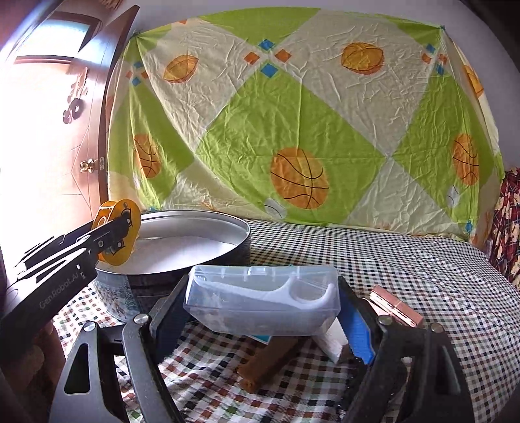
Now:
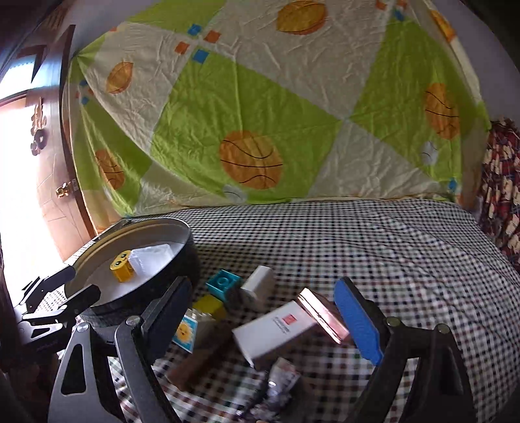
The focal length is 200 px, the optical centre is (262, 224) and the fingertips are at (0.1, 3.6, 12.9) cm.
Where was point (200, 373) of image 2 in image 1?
[275, 370]
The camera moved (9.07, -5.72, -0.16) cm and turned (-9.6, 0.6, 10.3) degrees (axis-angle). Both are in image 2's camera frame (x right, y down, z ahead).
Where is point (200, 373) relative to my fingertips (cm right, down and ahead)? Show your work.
Same point in image 1: (275, 370)
Lens distortion: too large to triangulate
Depth by eye ≈ 15.0 cm
Right of the camera ≈ -6.2 cm
Down from the camera ≈ 14.8 cm
Offset = (right, down, depth) − fingertips = (-6.2, 14.8, 15.0) − (0.1, 3.6, 12.9) = (-6.3, 11.2, 2.1) cm
Would the fingertips close on that exact spot? no
